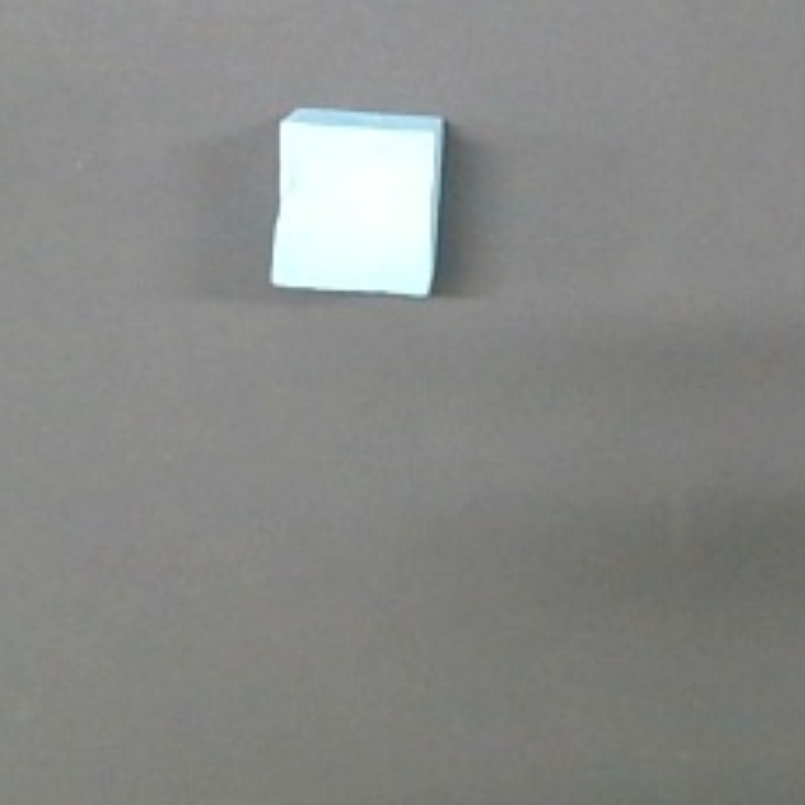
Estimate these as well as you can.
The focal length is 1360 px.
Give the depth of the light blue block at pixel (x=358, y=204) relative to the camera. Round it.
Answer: Approximately 20 inches.
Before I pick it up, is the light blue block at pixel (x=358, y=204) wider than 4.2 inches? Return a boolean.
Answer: False
